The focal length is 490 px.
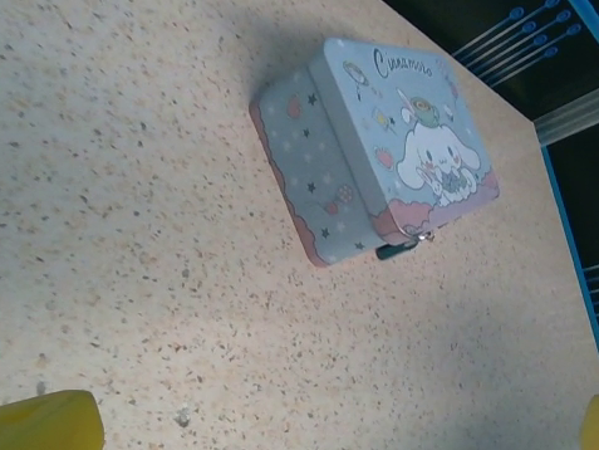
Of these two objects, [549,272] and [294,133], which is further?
[549,272]

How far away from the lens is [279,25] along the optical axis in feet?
1.292

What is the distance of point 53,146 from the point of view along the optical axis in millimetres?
236

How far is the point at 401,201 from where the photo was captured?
0.933 feet

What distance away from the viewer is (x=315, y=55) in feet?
0.950

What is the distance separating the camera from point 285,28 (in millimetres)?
399

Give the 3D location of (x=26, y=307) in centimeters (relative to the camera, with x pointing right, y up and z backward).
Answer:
(-11.1, -3.4, -20.6)

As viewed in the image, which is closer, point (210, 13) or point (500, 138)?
point (210, 13)

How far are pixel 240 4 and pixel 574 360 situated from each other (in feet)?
1.822

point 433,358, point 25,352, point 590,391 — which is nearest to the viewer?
point 25,352

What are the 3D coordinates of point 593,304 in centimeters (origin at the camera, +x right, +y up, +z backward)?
(46.3, -12.5, -73.2)

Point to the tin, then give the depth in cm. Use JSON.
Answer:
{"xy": [371, 145], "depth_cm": 28.1}

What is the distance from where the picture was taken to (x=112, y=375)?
0.218 metres

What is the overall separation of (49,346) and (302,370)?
0.455ft

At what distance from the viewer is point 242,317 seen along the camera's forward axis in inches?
10.83

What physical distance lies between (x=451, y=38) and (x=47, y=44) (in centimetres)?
52.9

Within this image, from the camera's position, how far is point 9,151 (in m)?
0.223

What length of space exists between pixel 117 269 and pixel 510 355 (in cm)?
39.8
